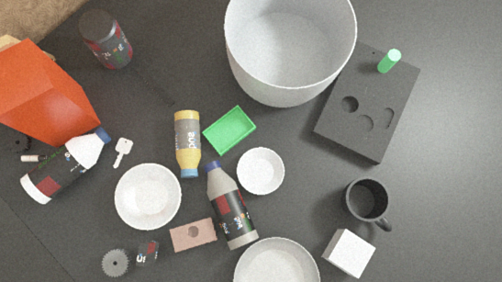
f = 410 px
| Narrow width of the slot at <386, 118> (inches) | 0.8 |
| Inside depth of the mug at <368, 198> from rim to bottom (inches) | 2.3 |
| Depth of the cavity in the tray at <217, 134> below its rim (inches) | 0.5 |
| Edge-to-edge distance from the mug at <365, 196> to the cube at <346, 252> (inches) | 1.0 |
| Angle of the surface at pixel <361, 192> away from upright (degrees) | 90 |
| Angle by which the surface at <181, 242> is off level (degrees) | 0 |
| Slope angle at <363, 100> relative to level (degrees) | 1 |
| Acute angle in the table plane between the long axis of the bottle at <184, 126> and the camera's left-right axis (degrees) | 86 |
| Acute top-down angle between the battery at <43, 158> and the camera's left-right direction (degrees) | 1 |
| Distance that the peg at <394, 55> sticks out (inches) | 2.3 |
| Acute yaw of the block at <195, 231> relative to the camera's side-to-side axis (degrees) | 17 |
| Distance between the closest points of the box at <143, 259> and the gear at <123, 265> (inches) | 1.1 |
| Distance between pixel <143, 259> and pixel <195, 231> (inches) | 4.5 |
